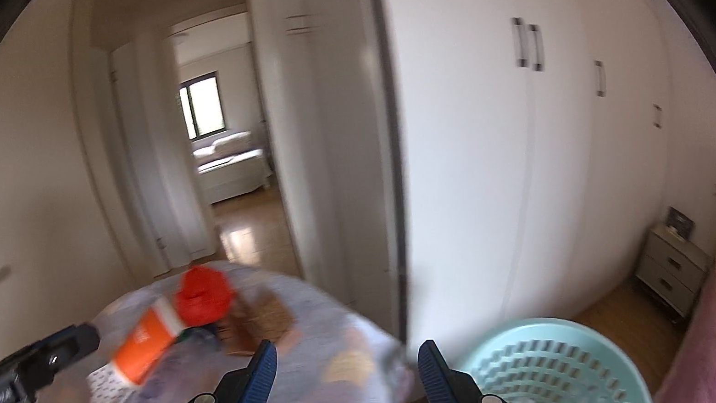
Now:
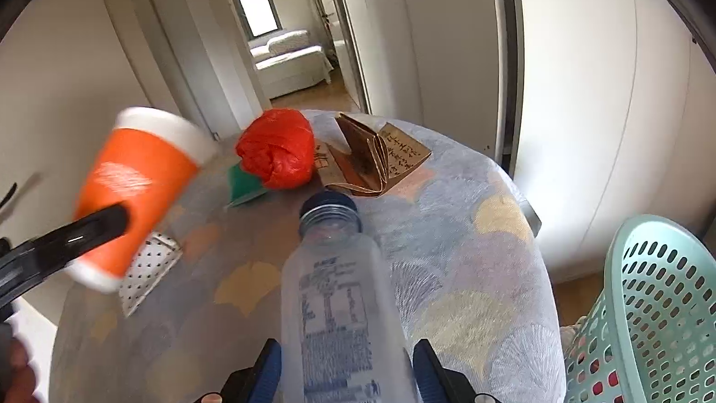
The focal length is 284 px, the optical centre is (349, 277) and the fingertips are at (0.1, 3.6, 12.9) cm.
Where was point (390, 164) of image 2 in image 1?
[270, 331]
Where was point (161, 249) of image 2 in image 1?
[120, 378]
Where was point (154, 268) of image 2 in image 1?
[117, 392]
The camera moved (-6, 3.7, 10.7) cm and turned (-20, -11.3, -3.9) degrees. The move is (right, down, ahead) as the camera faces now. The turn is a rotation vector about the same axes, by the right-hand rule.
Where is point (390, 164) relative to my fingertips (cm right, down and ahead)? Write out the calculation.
Same point in image 1: (270, 331)
Lens distortion: too large to triangulate
Estimated depth ≈ 19.3 cm
Right of the camera ≈ 3.0 cm
Down from the camera ≈ -8.3 cm
Offset = (right, down, depth) - fingertips = (3.0, -8.3, 19.3) - (0.1, 3.6, 12.9) = (2.9, -11.9, 6.4) cm
Between the fingers? no
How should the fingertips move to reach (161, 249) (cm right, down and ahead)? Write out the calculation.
Same point in image 1: (120, 378)
Lens distortion: too large to triangulate
Estimated depth ≈ 22.6 cm
Right of the camera ≈ -17.9 cm
Down from the camera ≈ -2.7 cm
Offset = (right, down, depth) - fingertips = (-17.9, -2.7, 22.6) - (0.1, 3.6, 12.9) = (-18.0, -6.3, 9.7) cm
Between the fingers? no
